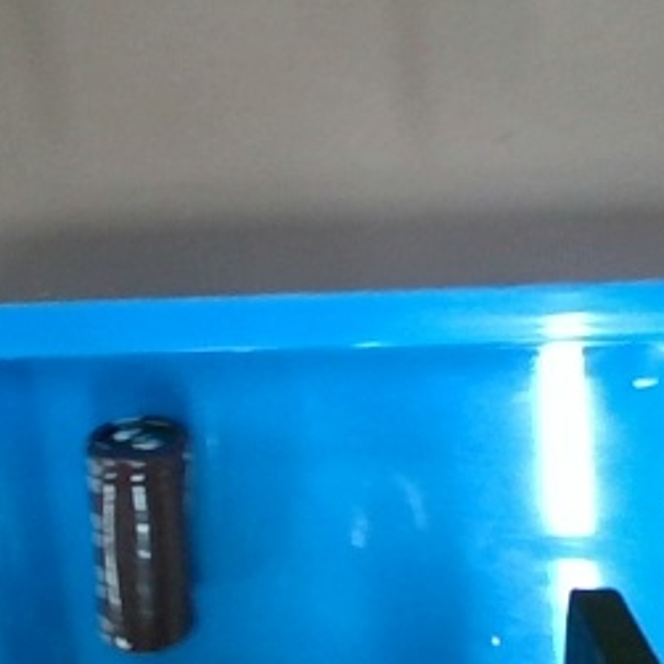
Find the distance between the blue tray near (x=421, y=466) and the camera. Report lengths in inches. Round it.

Somewhere near 12 in.

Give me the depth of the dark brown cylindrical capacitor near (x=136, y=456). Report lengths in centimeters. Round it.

28 cm, roughly.

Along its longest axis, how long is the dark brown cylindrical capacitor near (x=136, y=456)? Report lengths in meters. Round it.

I make the dark brown cylindrical capacitor near (x=136, y=456) about 0.07 m.

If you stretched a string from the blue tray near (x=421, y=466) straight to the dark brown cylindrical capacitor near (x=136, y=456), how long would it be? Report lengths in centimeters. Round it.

That's roughly 8 cm.

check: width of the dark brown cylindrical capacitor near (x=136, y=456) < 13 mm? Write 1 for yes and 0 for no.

0

